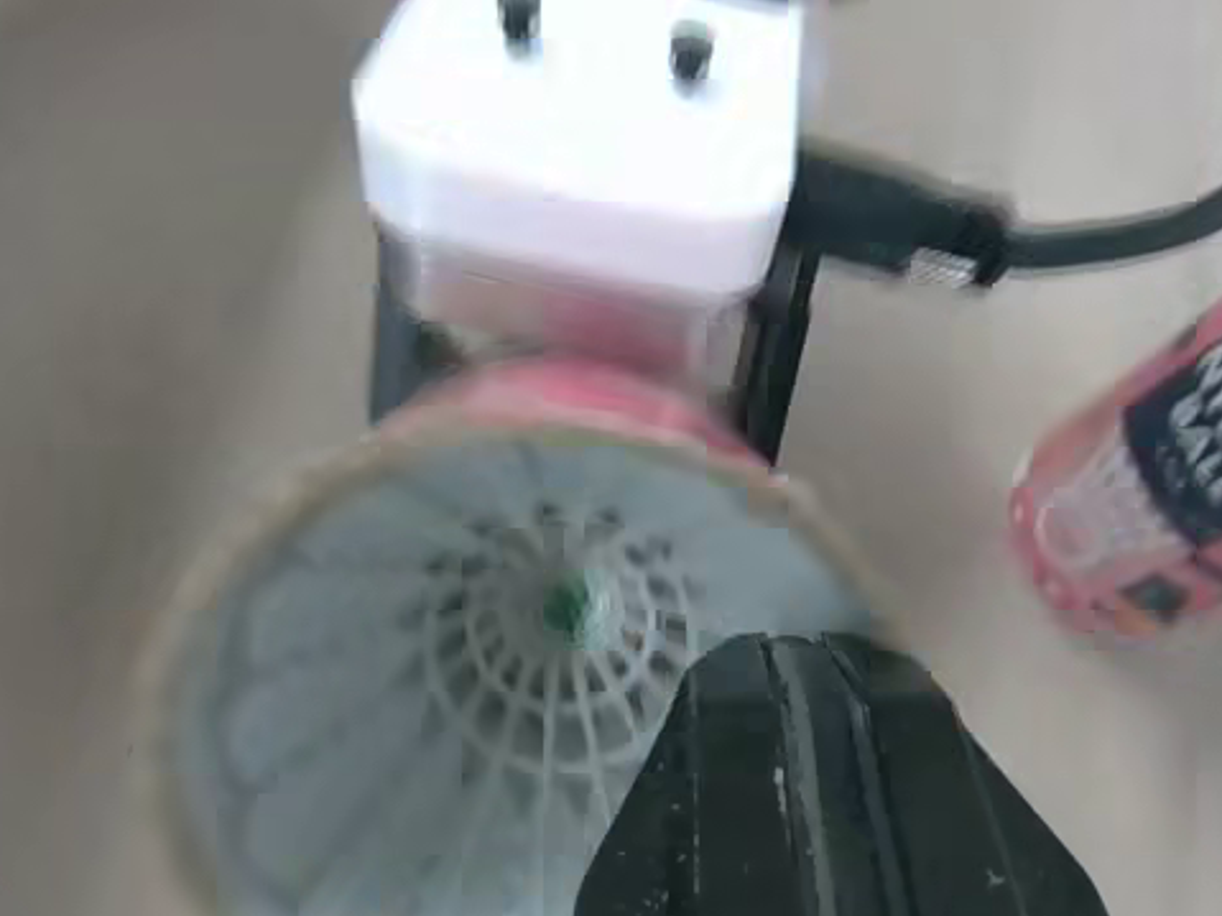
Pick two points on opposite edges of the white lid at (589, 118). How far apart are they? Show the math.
Real span: about 4.3 cm
Edges: (363, 69), (792, 163)
Span in the image = sqrt((792 - 363)^2 + (163 - 69)^2) = 439 px
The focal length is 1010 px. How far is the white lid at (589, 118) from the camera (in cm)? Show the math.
Depth = focal length * real span / span in the image = 1010 * 4.3 / 439 = 9.9 cm
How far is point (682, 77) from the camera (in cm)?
10.4
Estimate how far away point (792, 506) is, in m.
0.095
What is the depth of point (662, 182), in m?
0.097
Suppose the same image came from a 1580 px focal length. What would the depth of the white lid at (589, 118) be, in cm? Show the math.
Depth = focal length * real span / span in the image = 1580 * 4.3 / 439 = 15.5 cm
